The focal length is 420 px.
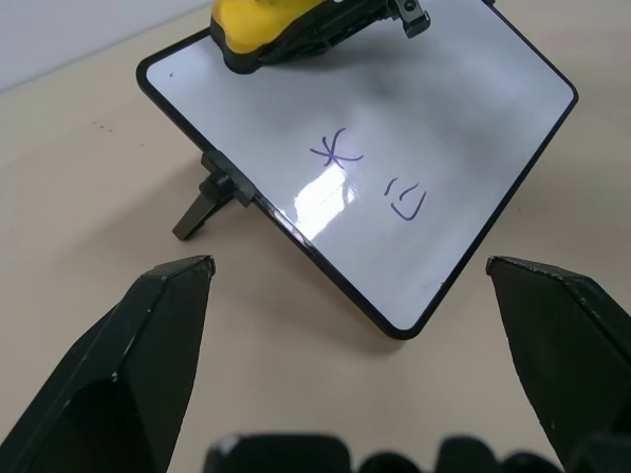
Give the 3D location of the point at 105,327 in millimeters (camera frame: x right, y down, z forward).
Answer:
(-33, 14, 64)

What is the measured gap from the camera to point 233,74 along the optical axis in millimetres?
230

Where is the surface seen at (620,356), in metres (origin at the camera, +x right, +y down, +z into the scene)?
(0.046, 0.018, 0.061)

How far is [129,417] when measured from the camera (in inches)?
2.40

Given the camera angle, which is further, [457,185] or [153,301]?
[457,185]

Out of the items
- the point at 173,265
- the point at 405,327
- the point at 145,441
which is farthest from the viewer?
the point at 405,327

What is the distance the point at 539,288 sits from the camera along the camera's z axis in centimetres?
8.0

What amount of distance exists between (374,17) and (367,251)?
13.4 centimetres

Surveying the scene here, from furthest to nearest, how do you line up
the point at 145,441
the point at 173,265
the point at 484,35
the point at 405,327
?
the point at 484,35, the point at 405,327, the point at 173,265, the point at 145,441

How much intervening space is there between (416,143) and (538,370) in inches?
7.78

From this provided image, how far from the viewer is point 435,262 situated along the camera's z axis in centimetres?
23.4

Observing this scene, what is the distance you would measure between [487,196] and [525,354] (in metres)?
0.193

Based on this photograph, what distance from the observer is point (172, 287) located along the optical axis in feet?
0.247

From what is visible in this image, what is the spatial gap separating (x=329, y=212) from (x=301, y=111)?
0.205ft

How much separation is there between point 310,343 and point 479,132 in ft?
0.588

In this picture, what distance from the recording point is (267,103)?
232 mm

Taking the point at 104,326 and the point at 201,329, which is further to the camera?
the point at 201,329

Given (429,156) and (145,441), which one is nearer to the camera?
(145,441)

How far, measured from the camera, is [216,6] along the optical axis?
0.227m

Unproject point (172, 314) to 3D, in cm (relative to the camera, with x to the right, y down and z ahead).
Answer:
(-2.5, 1.4, 7.4)

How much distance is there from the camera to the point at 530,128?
0.296m

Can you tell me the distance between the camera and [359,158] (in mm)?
241

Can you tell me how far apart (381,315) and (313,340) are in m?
0.040
